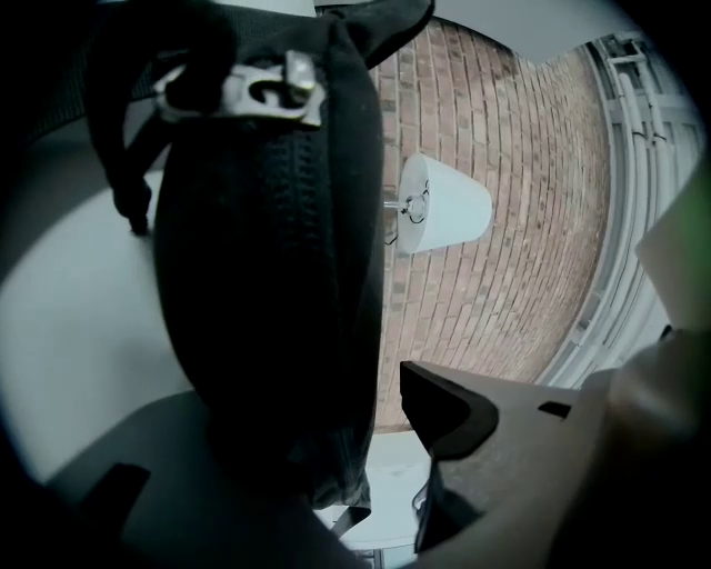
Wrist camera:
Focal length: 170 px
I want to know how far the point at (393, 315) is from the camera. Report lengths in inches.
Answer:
It's roughly 24.0 in from the lens.
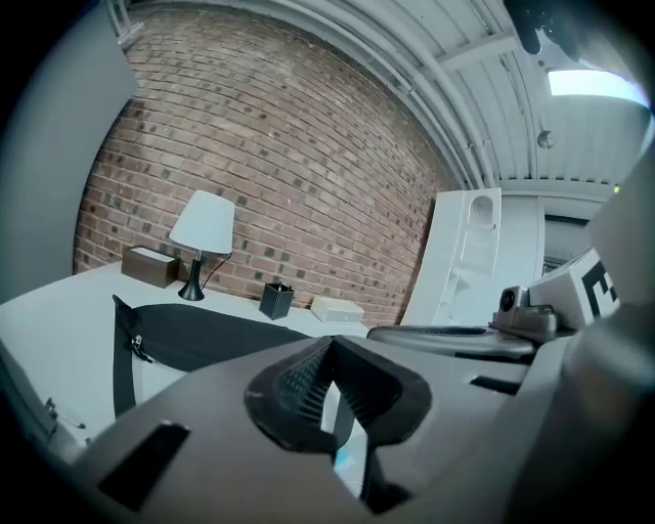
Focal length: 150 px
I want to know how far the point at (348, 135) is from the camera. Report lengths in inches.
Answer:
It's roughly 29.9 in from the lens.
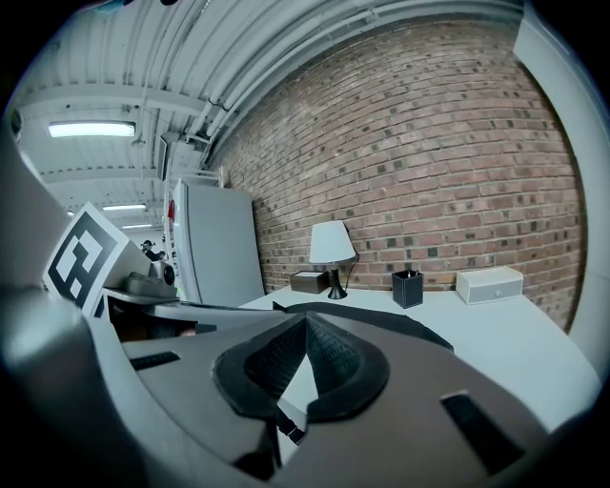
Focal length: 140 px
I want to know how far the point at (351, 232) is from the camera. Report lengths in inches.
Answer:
It's roughly 29.2 in from the lens.
